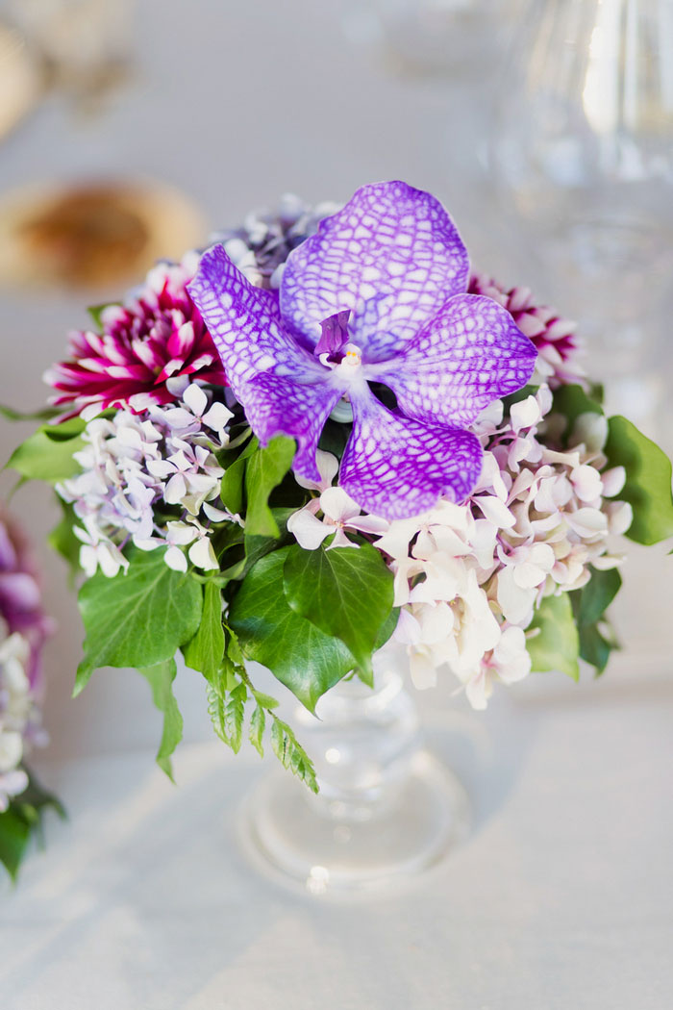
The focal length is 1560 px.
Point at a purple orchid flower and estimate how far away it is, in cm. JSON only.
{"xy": [370, 340], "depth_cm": 43.3}
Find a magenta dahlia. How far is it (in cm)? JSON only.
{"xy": [139, 347], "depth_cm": 43.3}
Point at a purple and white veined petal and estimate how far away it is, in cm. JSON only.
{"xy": [375, 261], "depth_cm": 42.6}
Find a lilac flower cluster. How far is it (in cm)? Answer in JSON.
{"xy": [151, 482], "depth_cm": 42.1}
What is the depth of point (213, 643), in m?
0.422
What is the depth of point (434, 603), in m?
0.415
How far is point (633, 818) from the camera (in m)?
0.515
